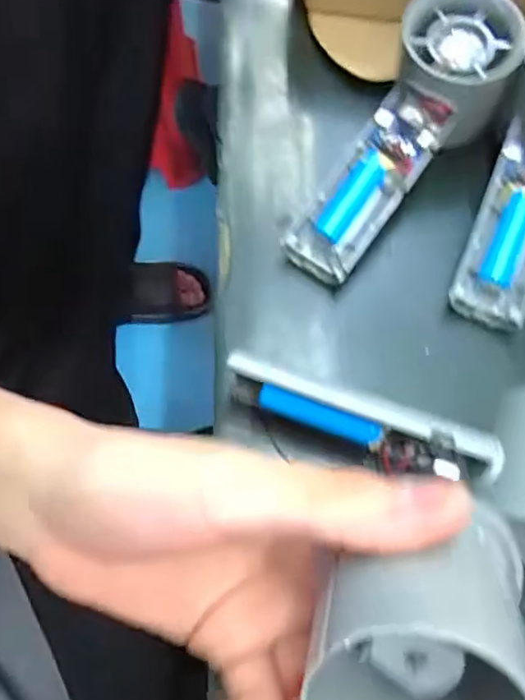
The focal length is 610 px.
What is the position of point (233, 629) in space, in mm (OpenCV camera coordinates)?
(-9, 87, 191)

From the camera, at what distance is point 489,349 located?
0.286 metres

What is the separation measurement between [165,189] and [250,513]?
111.5 cm

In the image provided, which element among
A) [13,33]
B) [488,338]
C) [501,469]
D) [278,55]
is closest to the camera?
[501,469]

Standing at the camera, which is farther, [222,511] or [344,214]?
[344,214]

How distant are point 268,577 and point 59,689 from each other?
0.711 ft

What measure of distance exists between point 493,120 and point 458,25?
5.0cm

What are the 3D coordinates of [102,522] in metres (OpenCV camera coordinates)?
(-0.043, 0.046, 0.165)

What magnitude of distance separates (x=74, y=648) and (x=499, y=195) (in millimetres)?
388

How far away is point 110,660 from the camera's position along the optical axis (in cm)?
41.7

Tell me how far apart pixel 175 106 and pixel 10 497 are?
94.7 centimetres

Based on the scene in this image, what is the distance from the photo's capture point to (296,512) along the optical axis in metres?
0.149

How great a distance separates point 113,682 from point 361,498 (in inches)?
13.81

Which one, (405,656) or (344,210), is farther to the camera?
(344,210)

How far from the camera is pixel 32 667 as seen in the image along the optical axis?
339 mm

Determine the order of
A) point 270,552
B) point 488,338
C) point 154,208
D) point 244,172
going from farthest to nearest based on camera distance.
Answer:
point 154,208
point 244,172
point 488,338
point 270,552

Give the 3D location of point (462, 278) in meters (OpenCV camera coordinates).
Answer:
(0.093, -0.033, 0.279)

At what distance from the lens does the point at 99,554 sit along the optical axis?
17.5 cm

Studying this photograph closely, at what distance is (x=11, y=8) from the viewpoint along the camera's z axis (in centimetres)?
38.8

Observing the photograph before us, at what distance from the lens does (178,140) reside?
1088mm

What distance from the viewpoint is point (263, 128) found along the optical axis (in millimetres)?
328

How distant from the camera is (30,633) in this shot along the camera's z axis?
34.8 cm

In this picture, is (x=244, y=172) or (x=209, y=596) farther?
(x=244, y=172)
